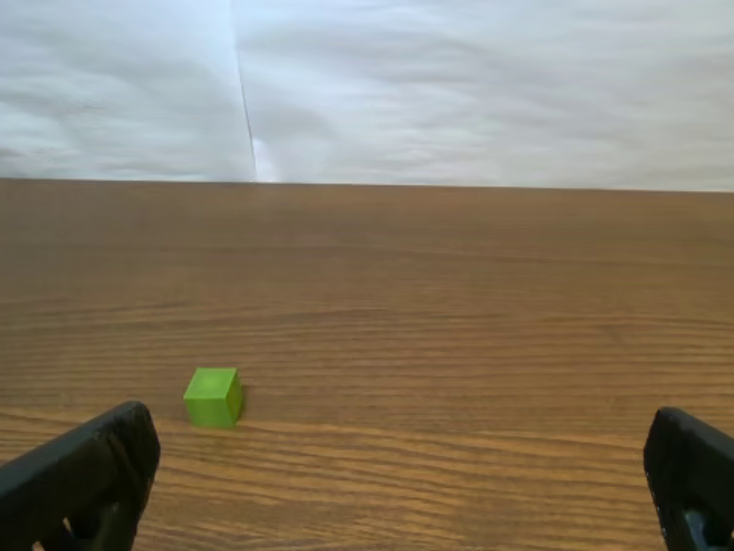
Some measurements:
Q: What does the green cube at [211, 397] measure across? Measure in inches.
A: 1.4 in.
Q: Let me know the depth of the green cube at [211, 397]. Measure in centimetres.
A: 30.6 cm.
